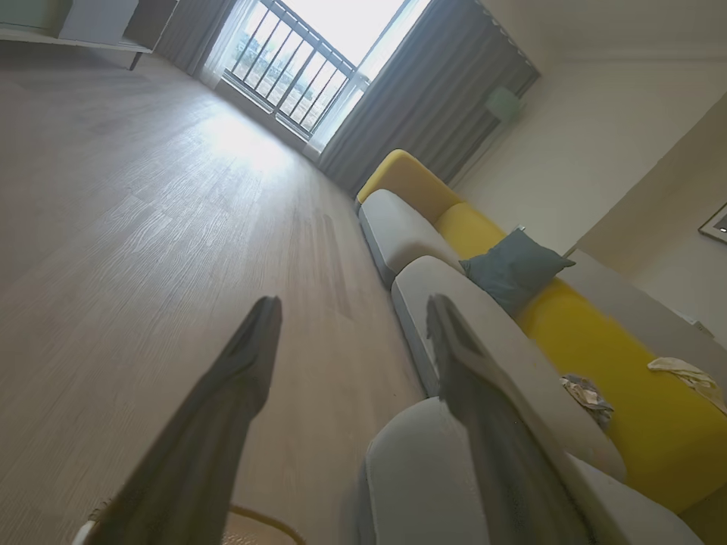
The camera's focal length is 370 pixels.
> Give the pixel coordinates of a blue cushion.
514,266
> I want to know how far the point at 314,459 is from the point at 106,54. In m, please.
~2.46 meters
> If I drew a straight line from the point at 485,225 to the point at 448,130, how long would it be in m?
~1.56 meters
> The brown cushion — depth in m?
There isn't a brown cushion in this view.
